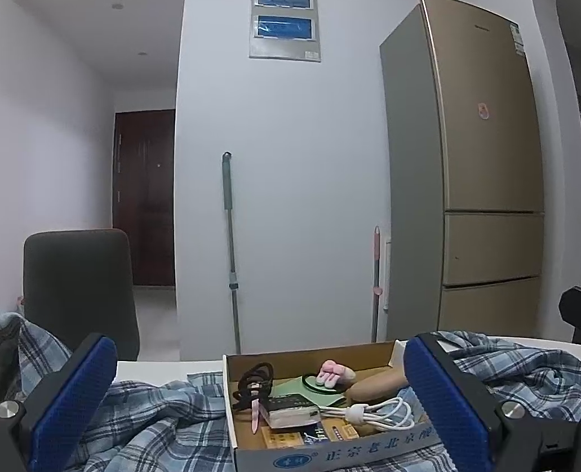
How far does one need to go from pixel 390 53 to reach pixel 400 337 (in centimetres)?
126.0

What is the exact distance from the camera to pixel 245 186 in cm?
144.3

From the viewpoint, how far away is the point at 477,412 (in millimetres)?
71

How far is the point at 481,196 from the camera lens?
1063 mm

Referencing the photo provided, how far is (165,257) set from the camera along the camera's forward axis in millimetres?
3899

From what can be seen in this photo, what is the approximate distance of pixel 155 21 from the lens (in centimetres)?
219.2

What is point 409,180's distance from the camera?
1330 mm

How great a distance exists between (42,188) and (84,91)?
4.098ft

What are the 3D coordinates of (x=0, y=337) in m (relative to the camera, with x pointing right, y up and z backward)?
(-0.252, -0.091, -0.215)

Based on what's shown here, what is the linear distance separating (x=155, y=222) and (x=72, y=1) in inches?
105.66

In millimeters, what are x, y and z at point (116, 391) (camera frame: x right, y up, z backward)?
(-160, -147, -271)

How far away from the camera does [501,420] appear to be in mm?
66

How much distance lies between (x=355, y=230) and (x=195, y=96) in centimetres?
92.3

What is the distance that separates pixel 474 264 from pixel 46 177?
286.0 cm

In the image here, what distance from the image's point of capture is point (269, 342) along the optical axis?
149.8 cm

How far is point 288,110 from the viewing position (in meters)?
1.45

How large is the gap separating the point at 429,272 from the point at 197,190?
98.0 cm

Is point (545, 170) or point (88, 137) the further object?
point (88, 137)

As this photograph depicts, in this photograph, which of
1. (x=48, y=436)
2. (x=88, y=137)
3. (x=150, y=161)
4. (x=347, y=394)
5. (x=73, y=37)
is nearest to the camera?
(x=48, y=436)

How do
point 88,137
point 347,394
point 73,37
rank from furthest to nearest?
point 88,137, point 73,37, point 347,394

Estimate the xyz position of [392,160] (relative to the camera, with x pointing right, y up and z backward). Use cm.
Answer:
(46.1, 33.7, -148.4)

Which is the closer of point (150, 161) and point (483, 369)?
point (483, 369)

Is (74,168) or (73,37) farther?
(74,168)
